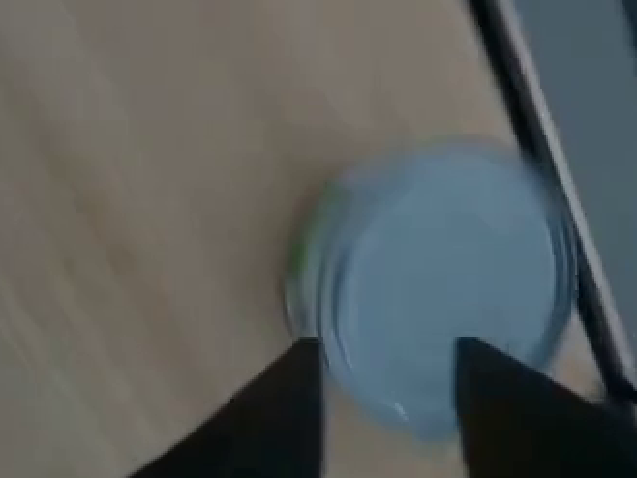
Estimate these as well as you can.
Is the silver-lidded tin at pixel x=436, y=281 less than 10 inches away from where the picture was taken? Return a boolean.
true
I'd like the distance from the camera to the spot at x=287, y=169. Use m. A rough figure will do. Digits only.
0.19
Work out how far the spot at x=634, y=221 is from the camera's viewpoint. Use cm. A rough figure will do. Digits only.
111
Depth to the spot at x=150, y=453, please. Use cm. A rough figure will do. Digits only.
18
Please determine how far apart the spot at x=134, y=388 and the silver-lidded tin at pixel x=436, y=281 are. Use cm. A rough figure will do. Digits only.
9
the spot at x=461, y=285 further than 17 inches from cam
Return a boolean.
false
